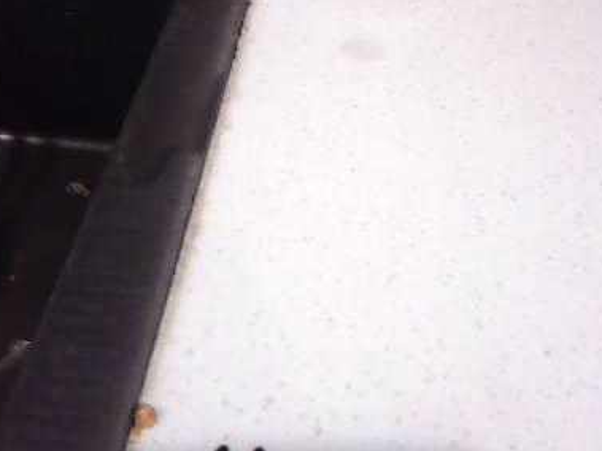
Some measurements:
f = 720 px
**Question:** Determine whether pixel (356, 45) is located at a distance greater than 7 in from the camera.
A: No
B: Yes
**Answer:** B

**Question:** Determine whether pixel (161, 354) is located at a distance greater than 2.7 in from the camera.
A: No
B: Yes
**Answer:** B

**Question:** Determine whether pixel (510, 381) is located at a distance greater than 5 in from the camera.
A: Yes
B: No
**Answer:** A

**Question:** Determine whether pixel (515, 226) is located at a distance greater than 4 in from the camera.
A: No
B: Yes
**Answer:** B

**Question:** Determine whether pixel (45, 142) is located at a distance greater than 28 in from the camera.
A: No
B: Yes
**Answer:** A

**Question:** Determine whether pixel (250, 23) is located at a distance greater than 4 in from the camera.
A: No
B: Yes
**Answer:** B

